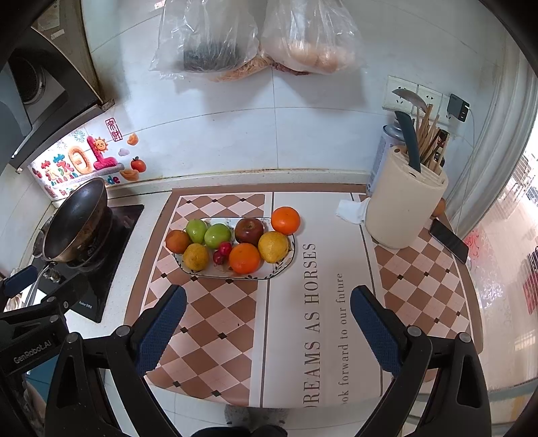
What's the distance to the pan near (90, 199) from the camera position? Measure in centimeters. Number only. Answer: 49.7
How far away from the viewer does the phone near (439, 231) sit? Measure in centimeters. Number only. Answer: 44.3
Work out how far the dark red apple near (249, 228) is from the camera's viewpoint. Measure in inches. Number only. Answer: 17.0
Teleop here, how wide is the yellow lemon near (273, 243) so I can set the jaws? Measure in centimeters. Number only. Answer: 6.0
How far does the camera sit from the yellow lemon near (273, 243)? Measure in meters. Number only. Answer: 0.403
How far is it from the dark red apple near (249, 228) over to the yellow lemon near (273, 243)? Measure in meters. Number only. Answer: 0.064
